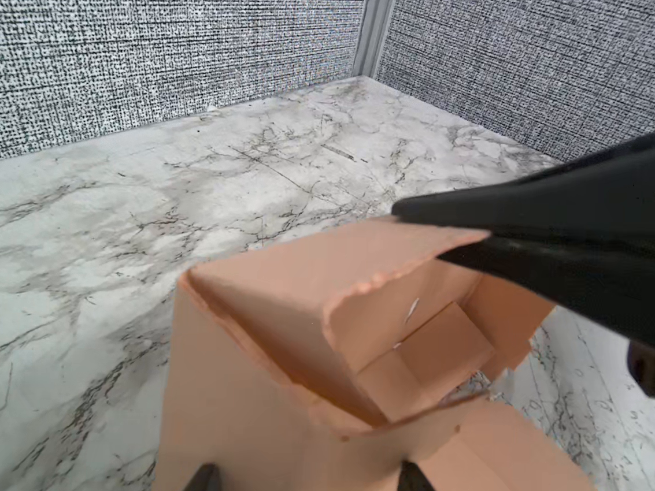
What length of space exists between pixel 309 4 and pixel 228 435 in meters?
0.633

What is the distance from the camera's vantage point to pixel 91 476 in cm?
15.6

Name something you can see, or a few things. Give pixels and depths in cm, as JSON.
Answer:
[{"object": "paper box", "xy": [275, 388], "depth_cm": 6.7}]

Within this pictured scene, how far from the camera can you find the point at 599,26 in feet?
1.859

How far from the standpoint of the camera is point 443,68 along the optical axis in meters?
0.696

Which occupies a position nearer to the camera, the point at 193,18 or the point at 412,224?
the point at 412,224

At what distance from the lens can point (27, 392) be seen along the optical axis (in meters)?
0.175

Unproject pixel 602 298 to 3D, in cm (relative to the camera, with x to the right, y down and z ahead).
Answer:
(5.6, 1.0, 8.3)

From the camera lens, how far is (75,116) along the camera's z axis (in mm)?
375

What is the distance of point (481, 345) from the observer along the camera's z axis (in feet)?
0.763

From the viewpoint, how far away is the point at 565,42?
59.4 cm

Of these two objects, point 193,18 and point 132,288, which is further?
point 193,18

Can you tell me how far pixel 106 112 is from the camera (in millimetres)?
399

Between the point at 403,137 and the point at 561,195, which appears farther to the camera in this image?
the point at 403,137

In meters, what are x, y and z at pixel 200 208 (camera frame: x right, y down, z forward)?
(-0.103, -0.027, 0.312)

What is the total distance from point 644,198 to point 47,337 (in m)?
0.248

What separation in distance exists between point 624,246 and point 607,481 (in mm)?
198

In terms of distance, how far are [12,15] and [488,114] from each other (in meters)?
0.647
